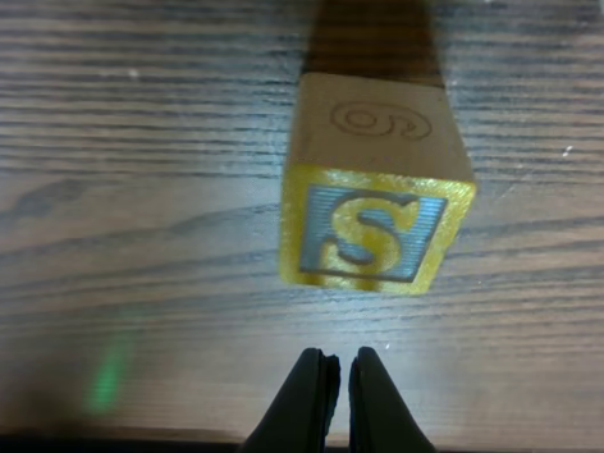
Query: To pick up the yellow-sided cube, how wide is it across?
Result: Somewhere near 30 millimeters.
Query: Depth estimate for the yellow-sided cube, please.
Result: Somewhere near 65 millimeters.
